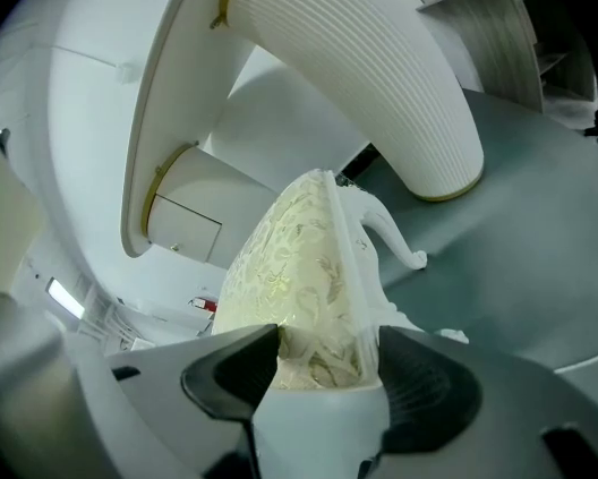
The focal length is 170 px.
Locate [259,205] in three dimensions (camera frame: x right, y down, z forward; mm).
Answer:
(-144, -124, 623)

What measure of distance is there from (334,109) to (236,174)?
549 mm

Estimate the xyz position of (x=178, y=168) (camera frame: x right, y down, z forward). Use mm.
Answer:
(-388, -226, 482)

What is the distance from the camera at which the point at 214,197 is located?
548 mm

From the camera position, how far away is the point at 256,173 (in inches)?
35.85

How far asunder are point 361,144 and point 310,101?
1.096 feet

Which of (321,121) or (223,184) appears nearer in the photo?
(223,184)

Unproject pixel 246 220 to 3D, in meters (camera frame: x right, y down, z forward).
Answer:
(-0.187, -0.068, 0.603)

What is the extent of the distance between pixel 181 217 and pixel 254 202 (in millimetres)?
253

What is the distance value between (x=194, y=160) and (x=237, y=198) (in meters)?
0.195

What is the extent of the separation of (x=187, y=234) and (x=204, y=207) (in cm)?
12.2

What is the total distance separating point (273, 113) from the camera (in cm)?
71.5

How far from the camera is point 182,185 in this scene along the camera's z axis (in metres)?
0.497

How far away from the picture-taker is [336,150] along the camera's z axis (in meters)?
0.827

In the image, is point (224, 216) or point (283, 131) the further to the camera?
point (283, 131)

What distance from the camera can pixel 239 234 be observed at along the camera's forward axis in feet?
2.006

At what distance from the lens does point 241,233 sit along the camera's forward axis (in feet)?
2.012

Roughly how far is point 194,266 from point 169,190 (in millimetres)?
1399

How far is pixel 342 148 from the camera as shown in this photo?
822mm

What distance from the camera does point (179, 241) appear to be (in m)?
0.575
